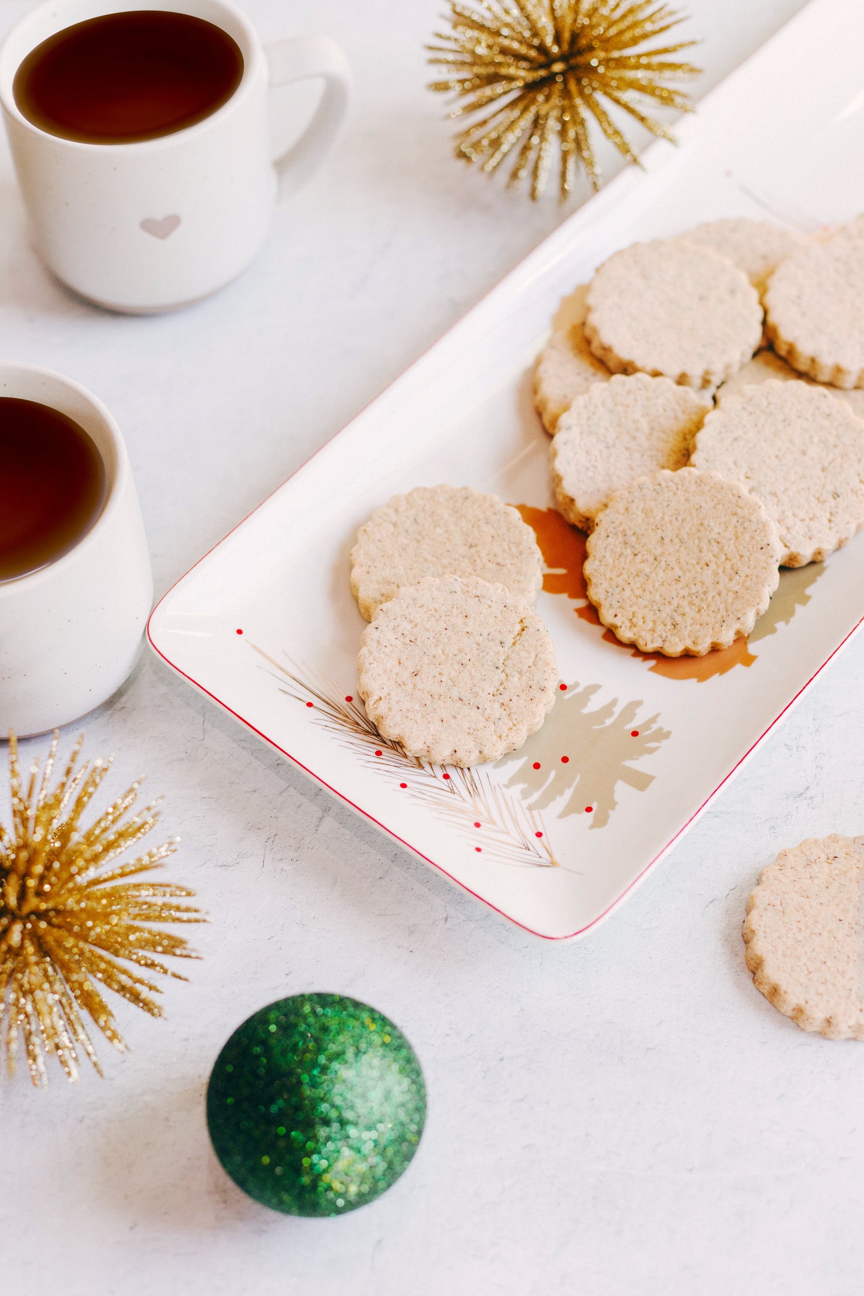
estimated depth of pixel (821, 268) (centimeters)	61.6
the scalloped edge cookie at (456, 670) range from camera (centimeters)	53.1
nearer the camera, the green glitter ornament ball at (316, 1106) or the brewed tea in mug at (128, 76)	green glitter ornament ball
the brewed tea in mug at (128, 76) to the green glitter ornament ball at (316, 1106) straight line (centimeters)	33.8
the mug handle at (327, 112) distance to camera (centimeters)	62.6
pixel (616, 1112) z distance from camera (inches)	19.5
